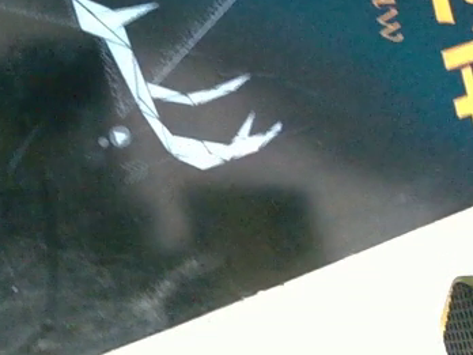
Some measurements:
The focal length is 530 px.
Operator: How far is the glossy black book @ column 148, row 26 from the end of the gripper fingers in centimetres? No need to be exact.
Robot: 5 cm.
